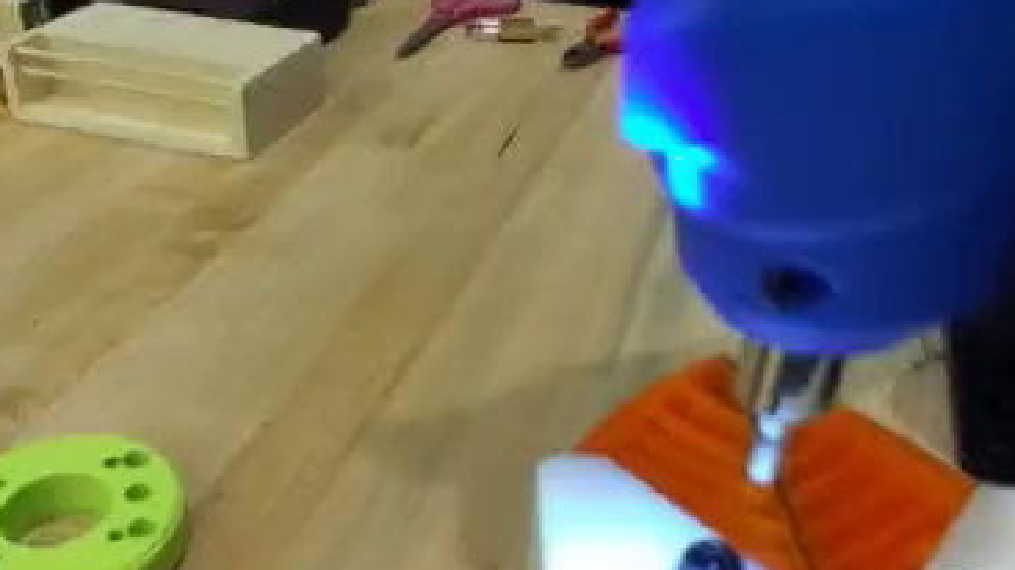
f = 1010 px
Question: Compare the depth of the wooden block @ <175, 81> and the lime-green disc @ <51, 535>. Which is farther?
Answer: the wooden block

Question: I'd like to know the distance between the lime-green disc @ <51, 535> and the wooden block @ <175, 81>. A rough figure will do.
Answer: 0.37m

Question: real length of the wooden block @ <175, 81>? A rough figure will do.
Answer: 0.21m

